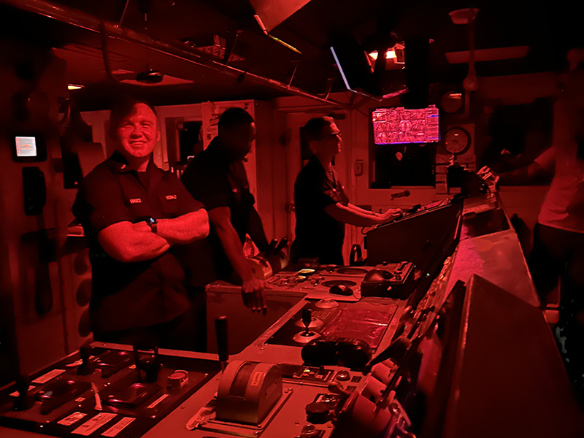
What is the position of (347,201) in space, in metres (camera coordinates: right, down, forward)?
(0.45, -0.14, 3.58)

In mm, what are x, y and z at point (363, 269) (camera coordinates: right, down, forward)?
(412, 289, 2594)

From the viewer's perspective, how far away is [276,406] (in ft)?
3.74

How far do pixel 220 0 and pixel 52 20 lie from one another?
3.76 feet

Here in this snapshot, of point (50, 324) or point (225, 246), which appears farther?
point (50, 324)

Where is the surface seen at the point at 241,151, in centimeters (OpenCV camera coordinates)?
(-31, -41, 271)

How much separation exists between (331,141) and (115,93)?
60.4 inches

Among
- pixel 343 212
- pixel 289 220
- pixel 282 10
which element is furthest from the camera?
pixel 289 220

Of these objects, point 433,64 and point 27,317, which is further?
point 433,64

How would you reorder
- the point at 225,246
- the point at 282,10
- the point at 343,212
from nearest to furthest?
the point at 282,10, the point at 225,246, the point at 343,212

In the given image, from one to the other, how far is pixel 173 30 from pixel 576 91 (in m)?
2.14

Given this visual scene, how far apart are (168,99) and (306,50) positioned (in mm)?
4584

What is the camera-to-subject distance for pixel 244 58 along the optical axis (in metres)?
3.46

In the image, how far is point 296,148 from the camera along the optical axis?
5980 millimetres

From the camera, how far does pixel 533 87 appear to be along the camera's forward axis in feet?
15.3

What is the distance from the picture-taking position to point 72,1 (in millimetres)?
2328

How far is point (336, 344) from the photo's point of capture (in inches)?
52.7

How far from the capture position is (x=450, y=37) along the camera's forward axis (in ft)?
10.7

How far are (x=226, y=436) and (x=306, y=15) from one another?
115cm

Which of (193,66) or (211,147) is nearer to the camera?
(211,147)

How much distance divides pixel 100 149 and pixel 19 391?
12.2ft

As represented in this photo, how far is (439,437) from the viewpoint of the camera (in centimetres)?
46

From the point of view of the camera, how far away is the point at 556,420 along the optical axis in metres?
0.58
